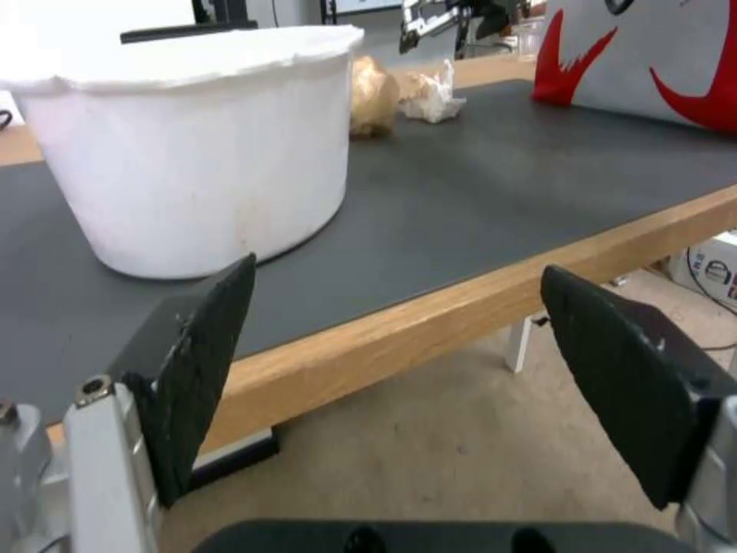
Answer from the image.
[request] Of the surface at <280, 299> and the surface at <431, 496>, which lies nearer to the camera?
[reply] The surface at <280, 299>.
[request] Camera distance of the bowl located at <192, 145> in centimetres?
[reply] 18.6 cm.
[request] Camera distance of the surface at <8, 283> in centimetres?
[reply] 23.5 cm.
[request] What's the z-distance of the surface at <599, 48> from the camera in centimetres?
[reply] 42.3 cm.
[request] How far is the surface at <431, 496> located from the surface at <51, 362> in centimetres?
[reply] 91.9 cm.
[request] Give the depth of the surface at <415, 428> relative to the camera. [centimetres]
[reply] 110.6 cm.
